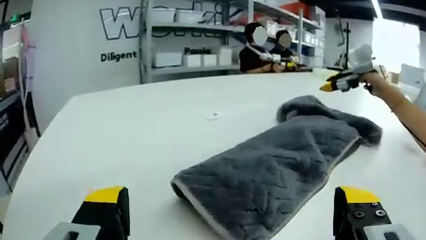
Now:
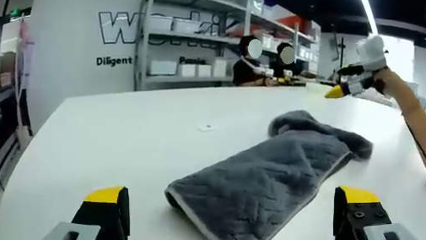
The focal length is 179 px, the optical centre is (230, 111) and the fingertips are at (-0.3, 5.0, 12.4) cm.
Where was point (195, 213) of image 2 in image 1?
[202, 204]
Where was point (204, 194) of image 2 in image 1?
[211, 185]
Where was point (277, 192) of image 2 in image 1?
[287, 179]
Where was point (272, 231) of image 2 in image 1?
[282, 221]
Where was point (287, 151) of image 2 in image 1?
[296, 137]
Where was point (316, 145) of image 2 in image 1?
[325, 131]
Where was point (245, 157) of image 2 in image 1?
[253, 145]
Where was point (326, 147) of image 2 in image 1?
[335, 132]
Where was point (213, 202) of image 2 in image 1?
[220, 192]
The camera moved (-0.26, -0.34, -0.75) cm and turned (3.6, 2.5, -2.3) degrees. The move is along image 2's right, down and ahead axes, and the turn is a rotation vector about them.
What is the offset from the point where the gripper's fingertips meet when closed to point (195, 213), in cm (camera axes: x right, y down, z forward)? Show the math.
Same point in image 1: (202, 204)
Lens distortion: too large to triangulate
Estimated depth: about 14.1 cm
Right of the camera: about -3.1 cm
Down from the camera: about 9.2 cm
From the fingertips = (right, down, depth) - fingertips = (-3.1, 9.2, 14.1) - (-0.3, 5.0, 12.4) = (-2.8, 4.2, 1.7) cm
Is that point where the fingertips would close? no
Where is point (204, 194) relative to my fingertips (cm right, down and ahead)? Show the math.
Same point in image 1: (211, 185)
Lens distortion: small
Without the rotation = (211, 185) rotated by (-3.6, -2.5, 2.3) degrees = (199, 198)
Disparity in x = 199 - 204 = -5 px, too small to triangulate
Estimated depth: about 16.1 cm
Right of the camera: about -2.5 cm
Down from the camera: about 8.2 cm
From the fingertips = (right, down, depth) - fingertips = (-2.5, 8.2, 16.1) - (-0.3, 5.0, 12.4) = (-2.2, 3.2, 3.7) cm
Is that point where the fingertips would close? no
